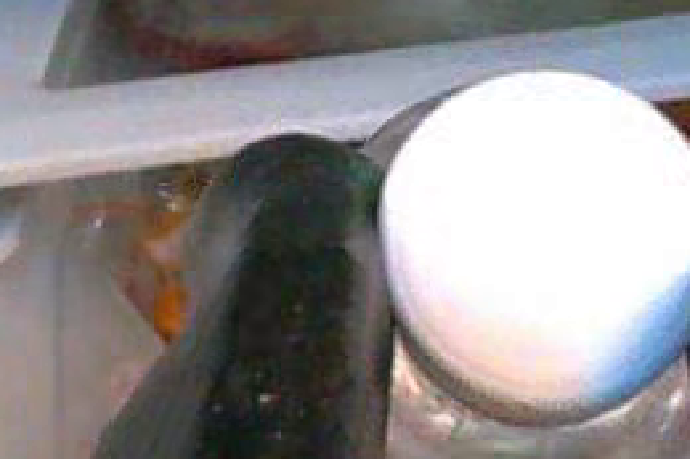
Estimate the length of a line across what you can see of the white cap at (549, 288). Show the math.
Actual span ≈ 2.9 cm
Edge pixels: (549, 72), (549, 420)
Span in the image = 420 − 72 = 348 px
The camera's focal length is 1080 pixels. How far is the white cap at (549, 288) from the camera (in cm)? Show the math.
Distance = focal length × actual span / span in the image = 1080 × 2.9 / 348 = 9.0 cm
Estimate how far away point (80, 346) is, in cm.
40.4
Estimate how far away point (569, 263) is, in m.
0.086
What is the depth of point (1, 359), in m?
0.350
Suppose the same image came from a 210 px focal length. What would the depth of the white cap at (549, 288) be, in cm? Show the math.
Distance = focal length × actual span / span in the image = 210 × 2.9 / 348 = 1.8 cm
